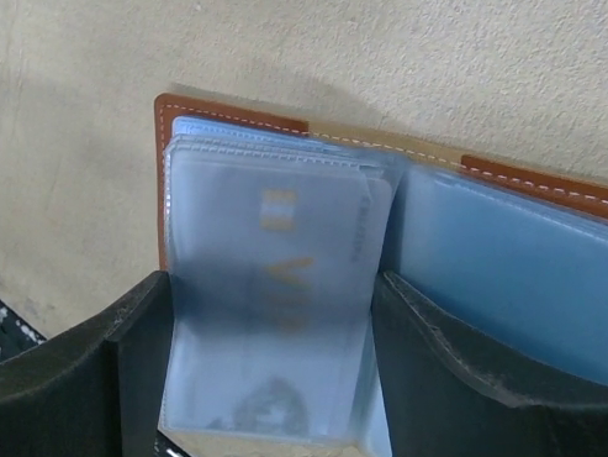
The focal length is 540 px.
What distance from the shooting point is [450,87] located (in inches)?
5.09

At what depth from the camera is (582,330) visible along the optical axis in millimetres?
113

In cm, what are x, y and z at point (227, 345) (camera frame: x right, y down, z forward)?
(-2.2, 3.3, 14.9)

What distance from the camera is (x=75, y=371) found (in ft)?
0.252

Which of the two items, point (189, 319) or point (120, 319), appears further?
point (189, 319)

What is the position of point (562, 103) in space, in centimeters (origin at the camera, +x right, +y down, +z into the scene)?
(5.6, -2.7, 11.8)

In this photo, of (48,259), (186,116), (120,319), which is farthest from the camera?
(48,259)

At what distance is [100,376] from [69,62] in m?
0.155

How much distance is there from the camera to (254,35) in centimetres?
15.3

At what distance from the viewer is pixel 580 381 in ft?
0.253

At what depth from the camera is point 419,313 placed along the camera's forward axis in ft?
0.362

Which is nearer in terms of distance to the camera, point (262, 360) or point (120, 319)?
point (120, 319)

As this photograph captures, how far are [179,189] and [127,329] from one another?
0.145 ft

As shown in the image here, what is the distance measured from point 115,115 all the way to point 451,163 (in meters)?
0.125

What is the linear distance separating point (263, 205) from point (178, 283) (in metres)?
0.032

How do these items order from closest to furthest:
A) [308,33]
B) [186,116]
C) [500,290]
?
[500,290], [308,33], [186,116]

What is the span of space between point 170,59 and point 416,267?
103 millimetres

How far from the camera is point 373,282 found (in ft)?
0.465

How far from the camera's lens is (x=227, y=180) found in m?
0.131

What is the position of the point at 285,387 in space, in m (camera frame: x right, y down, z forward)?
(-0.006, 0.046, 0.155)

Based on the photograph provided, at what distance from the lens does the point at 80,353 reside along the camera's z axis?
85mm

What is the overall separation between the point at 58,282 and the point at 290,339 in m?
0.152

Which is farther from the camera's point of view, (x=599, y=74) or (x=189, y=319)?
(x=189, y=319)
